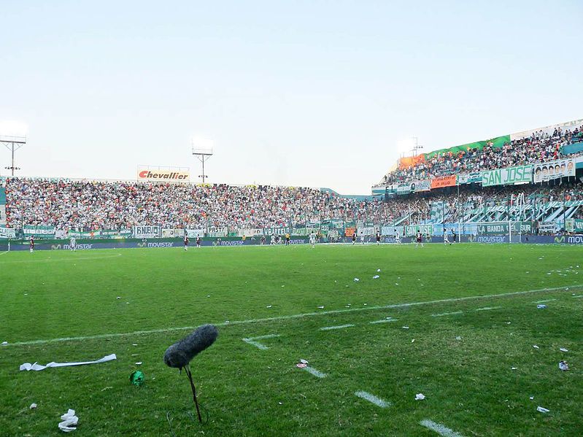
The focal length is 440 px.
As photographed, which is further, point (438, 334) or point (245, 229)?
point (245, 229)

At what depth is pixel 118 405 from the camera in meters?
4.34

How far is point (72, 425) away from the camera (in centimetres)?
389

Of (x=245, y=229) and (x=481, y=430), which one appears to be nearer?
(x=481, y=430)

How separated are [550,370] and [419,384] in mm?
1678

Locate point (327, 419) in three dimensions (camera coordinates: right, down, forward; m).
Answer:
(0.33, 1.80, 3.98)

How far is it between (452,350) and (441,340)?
56cm

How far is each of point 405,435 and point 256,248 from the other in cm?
4107

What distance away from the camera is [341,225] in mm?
64875

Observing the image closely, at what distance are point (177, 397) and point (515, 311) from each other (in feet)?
22.9

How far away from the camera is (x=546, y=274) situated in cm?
1492

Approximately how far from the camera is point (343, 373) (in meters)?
5.14

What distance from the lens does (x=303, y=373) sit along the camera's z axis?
5.19 metres

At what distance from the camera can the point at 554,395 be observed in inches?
175

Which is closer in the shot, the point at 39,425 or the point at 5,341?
the point at 39,425

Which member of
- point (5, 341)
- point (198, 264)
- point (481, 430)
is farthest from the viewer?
point (198, 264)

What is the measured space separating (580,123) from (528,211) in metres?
12.3

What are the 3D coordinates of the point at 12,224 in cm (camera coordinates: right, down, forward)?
(-3189, 67, 5072)

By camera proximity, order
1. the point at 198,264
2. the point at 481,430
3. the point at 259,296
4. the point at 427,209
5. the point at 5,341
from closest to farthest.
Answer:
the point at 481,430 → the point at 5,341 → the point at 259,296 → the point at 198,264 → the point at 427,209

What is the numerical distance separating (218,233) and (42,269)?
124 feet

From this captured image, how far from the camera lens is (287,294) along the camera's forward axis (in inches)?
453

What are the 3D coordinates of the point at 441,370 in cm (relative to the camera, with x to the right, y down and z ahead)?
(177, 180, 525)

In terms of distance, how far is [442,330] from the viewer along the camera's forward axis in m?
7.20
